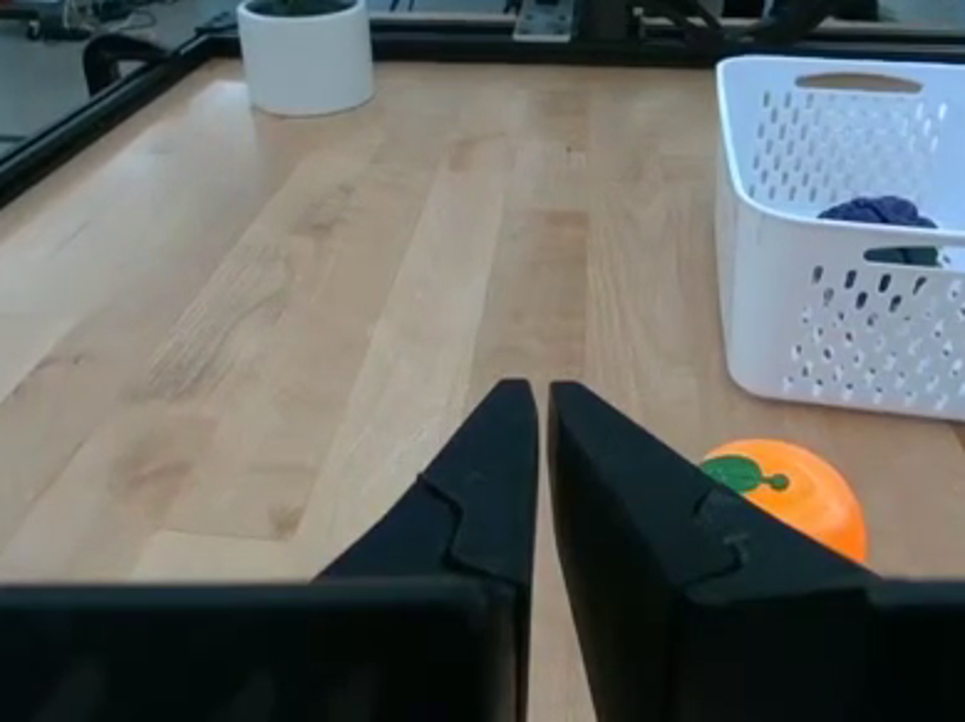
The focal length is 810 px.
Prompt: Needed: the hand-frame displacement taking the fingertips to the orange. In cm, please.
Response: 7.8 to the right, 7.4 down, 9.9 forward

